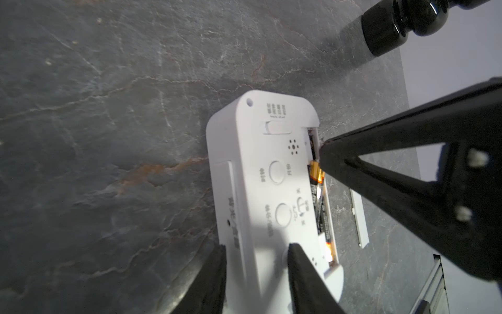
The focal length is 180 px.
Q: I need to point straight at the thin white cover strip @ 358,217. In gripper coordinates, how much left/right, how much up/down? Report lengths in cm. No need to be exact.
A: right: 14, down: 9
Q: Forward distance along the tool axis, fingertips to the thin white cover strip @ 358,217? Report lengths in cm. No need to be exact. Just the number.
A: 12
